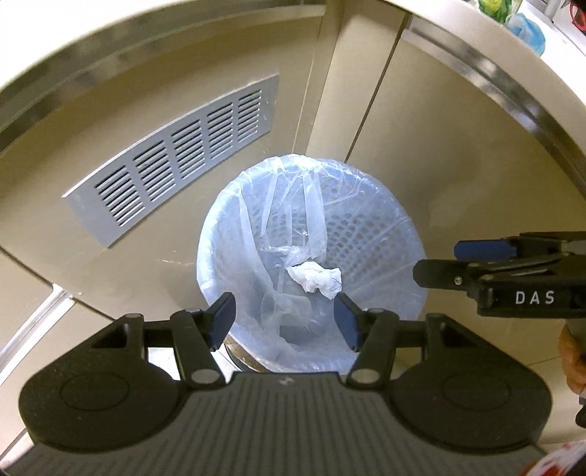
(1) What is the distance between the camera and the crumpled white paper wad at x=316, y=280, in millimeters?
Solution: 462 millimeters
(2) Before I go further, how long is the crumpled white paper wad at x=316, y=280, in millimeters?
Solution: 97 millimeters
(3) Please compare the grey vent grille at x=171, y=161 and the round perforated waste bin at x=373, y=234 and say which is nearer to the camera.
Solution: the grey vent grille
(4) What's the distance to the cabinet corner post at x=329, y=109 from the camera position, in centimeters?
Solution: 36.3 centimeters
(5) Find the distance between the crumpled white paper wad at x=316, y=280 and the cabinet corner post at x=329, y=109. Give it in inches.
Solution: 11.0 inches
